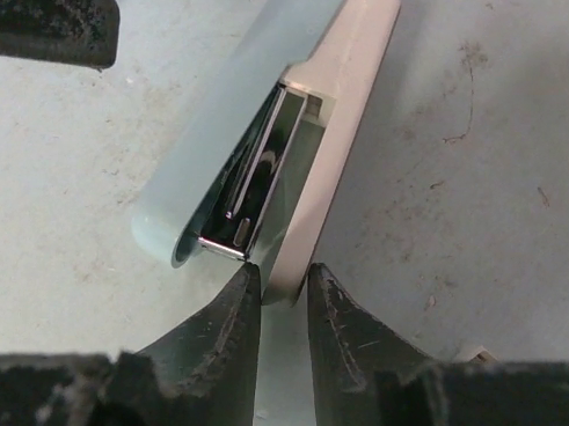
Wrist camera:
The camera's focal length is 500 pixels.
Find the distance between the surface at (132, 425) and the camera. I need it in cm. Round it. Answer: 4 centimeters
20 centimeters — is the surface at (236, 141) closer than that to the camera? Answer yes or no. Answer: yes
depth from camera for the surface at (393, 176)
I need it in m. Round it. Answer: 0.17 meters
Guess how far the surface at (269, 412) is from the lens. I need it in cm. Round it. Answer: 15 centimeters
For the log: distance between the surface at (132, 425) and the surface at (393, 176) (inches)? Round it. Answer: 5 inches
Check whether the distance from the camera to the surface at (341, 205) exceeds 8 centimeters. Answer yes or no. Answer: yes
